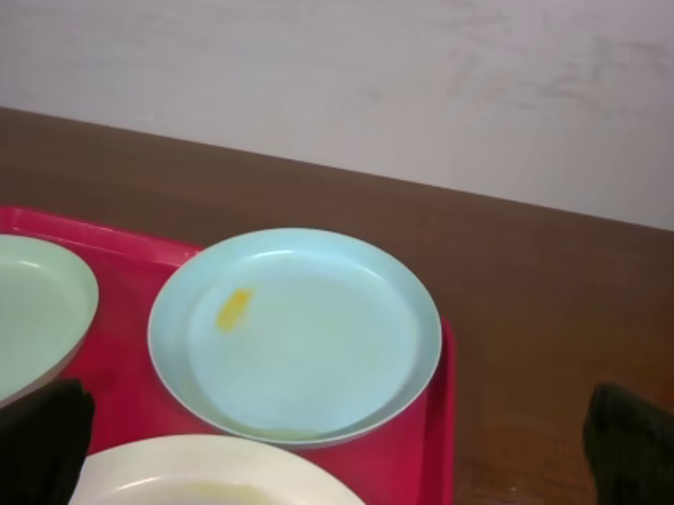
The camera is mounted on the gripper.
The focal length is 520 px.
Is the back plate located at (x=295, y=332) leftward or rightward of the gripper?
left

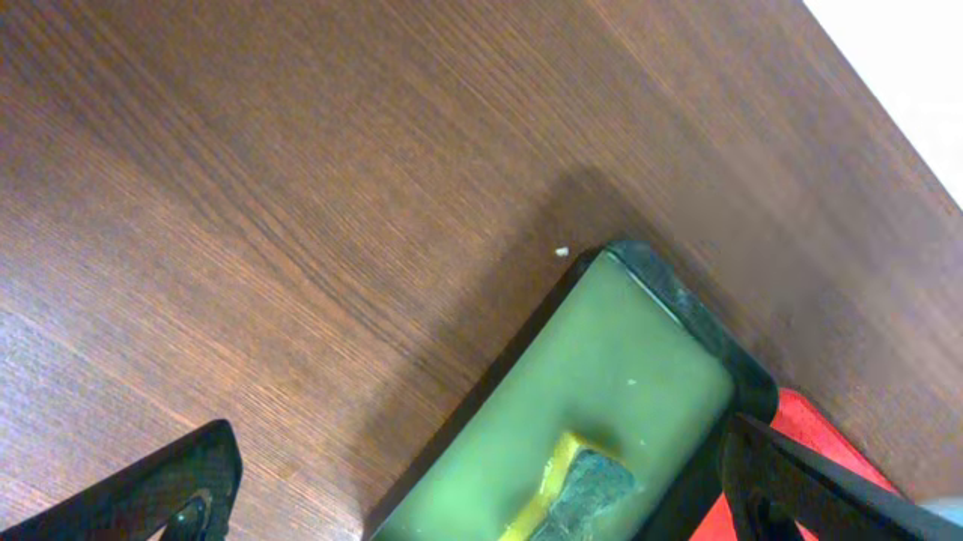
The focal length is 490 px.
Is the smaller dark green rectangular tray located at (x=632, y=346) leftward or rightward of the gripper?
right

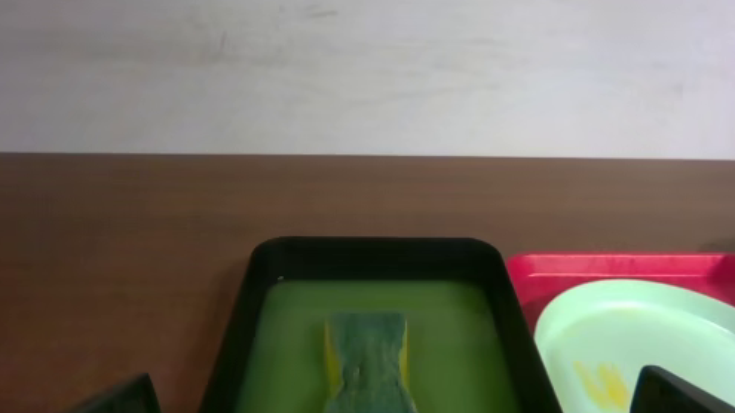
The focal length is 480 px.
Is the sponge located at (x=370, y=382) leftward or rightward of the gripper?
left

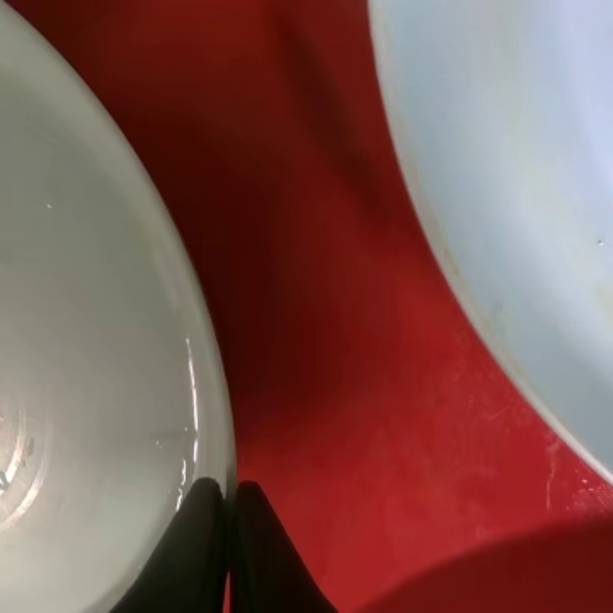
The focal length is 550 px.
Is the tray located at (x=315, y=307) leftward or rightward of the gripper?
right

